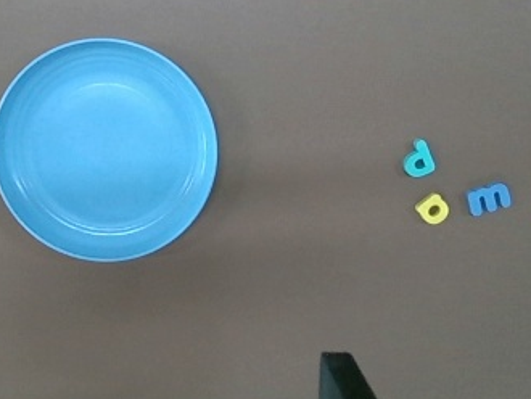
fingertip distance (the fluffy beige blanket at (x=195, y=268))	not in this picture
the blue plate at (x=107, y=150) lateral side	left
